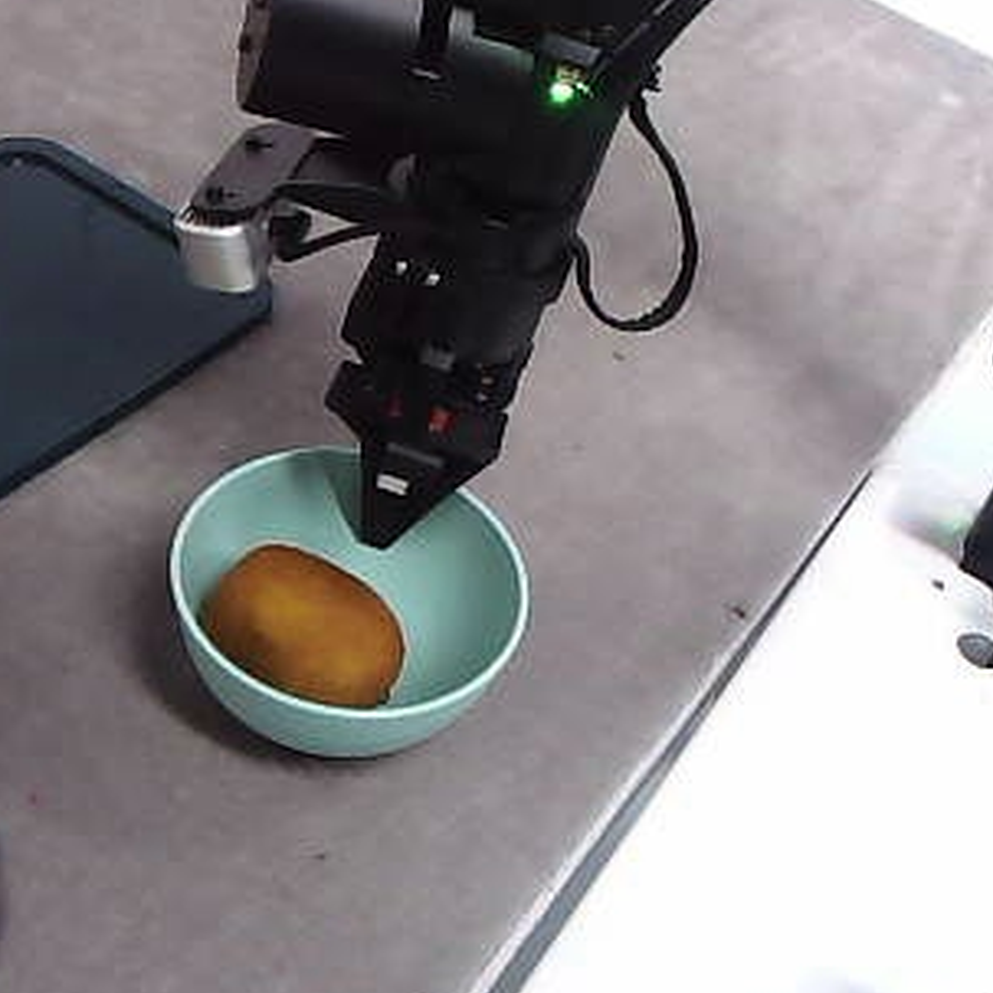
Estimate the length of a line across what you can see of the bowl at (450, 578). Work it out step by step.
True span ≈ 11.9 cm
Edges: (175, 603), (525, 603)
Span in pixels = 525 - 175 = 350 px
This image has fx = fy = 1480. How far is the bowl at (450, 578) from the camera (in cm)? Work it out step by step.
Distance from the camera = focal length * true span / span in pixels = 1480 * 11.9 / 350 = 50.3 cm
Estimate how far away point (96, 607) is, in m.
0.534
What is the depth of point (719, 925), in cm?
50.2
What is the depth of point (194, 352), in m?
0.637
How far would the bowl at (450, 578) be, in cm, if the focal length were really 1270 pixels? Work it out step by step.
Distance from the camera = focal length * true span / span in pixels = 1270 * 11.9 / 350 = 43.2 cm
